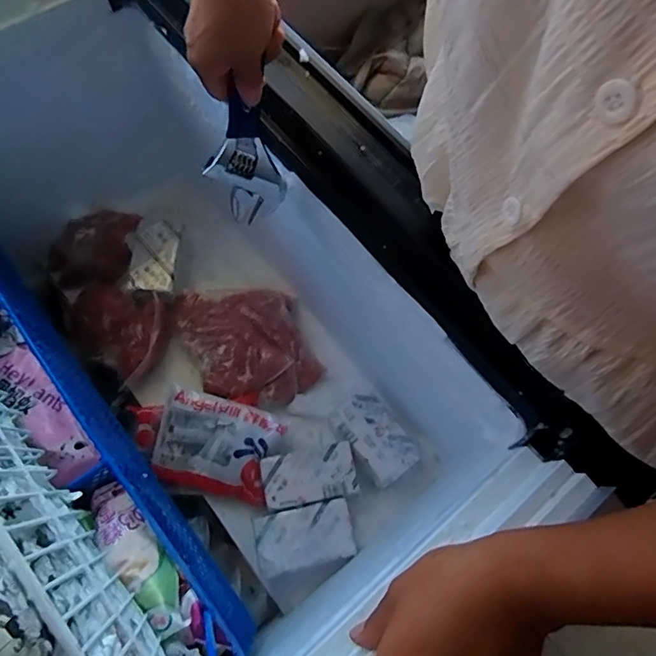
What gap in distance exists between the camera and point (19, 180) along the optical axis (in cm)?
63.8

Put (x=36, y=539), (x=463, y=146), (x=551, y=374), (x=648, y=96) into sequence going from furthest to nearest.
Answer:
(x=36, y=539) → (x=551, y=374) → (x=463, y=146) → (x=648, y=96)

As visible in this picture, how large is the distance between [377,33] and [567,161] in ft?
3.531

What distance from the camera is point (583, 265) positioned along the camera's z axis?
8.59 inches

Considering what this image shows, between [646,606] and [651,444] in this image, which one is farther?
[651,444]

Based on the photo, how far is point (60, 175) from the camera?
67.4 centimetres

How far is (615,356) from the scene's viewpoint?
0.243 meters

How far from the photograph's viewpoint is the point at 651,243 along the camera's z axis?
0.180 m

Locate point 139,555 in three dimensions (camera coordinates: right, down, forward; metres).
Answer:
(-0.160, 0.193, 0.424)

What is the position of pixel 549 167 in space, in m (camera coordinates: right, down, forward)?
(0.079, -0.057, 0.178)

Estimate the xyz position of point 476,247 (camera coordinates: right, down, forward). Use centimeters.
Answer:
(7.5, -4.0, 25.0)

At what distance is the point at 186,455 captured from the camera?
670 mm

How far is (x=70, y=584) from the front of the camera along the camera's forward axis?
31.3cm

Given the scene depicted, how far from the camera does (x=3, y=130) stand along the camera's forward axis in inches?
23.31

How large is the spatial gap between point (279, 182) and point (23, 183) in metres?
0.376

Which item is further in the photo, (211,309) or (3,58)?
(211,309)

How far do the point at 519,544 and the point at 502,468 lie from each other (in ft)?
0.394

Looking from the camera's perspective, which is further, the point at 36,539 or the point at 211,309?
the point at 211,309

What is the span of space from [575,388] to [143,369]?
0.584 m

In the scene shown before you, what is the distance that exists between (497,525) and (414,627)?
110 mm

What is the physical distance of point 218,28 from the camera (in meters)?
0.350

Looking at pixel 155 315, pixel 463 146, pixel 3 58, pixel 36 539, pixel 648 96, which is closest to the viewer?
pixel 648 96

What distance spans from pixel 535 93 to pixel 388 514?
22.56 inches
